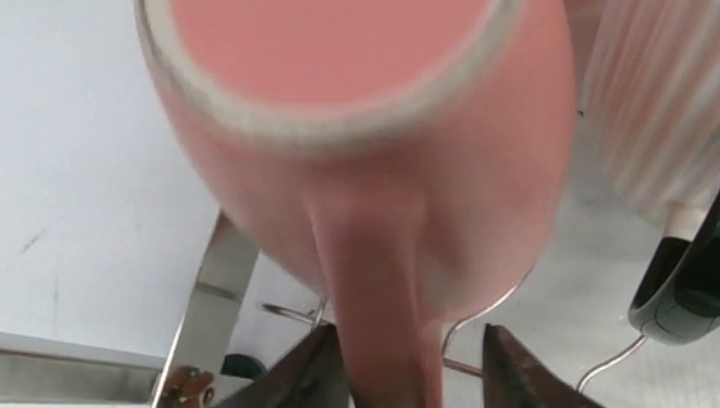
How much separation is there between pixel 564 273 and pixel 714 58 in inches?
5.67

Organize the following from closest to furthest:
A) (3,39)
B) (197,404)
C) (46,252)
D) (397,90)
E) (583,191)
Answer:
(397,90) → (197,404) → (583,191) → (46,252) → (3,39)

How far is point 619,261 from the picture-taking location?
0.743 feet

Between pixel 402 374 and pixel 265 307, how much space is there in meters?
0.156

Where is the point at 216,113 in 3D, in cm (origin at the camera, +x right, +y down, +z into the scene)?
(-1.8, -1.1, 8.4)

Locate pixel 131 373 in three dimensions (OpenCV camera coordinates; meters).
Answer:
(-0.057, 0.043, 0.165)

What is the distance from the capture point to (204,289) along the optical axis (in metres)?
0.196

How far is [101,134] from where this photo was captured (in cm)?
30.8

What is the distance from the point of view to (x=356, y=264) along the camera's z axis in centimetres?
9.3

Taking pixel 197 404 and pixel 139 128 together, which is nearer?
pixel 197 404

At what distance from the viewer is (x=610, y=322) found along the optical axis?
22.1 centimetres

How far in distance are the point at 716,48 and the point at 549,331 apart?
148 mm

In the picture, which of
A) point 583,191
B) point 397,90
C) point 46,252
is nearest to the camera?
point 397,90

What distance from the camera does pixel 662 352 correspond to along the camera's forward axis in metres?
0.212

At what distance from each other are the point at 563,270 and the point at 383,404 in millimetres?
137

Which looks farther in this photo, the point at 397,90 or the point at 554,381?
the point at 554,381

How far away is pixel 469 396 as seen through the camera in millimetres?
228

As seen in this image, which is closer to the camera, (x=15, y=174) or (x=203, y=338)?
(x=203, y=338)

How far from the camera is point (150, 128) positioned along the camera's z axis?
302 mm

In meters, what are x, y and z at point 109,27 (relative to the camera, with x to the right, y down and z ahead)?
(-0.118, -0.083, 0.328)

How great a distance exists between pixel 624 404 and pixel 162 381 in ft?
0.491

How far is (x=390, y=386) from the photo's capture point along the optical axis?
0.362ft
